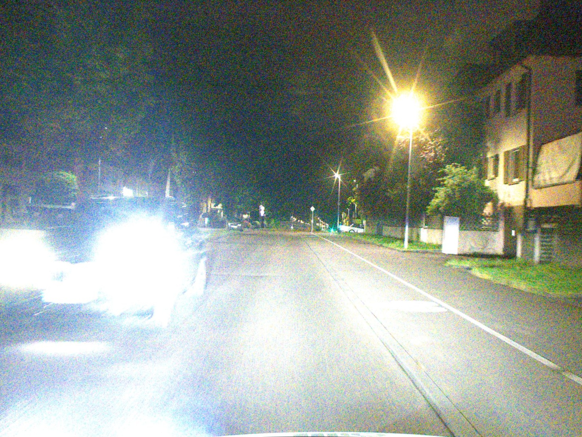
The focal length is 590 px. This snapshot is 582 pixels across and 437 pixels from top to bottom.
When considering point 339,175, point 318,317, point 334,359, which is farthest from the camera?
point 339,175

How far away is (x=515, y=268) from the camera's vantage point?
51.0ft

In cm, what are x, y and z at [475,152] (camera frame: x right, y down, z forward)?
(915, -313, 2877)

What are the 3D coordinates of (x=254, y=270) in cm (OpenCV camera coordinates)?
(-103, 140, 1673)

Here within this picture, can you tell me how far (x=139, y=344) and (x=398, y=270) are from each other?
1092 cm

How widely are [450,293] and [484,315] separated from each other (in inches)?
105

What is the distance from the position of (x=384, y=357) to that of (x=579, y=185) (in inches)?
620

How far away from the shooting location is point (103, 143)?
14.4 metres

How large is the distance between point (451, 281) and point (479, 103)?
18.2 m

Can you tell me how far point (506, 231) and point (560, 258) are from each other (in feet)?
31.4

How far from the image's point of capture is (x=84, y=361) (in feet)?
20.5

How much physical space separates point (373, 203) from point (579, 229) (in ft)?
116

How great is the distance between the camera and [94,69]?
12.8 meters

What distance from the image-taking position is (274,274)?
15627mm

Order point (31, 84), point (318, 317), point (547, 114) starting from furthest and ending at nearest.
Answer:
1. point (547, 114)
2. point (31, 84)
3. point (318, 317)

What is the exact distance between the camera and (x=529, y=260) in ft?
60.2

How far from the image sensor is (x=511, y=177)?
25.6 m

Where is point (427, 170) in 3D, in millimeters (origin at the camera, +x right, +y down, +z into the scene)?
(8040, -2715, 34411)

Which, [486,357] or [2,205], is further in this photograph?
[2,205]

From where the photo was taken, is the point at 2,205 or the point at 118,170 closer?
the point at 2,205

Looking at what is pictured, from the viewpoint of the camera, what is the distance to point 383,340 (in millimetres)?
7344

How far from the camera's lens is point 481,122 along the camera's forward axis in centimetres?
2707

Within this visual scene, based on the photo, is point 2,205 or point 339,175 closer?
point 2,205
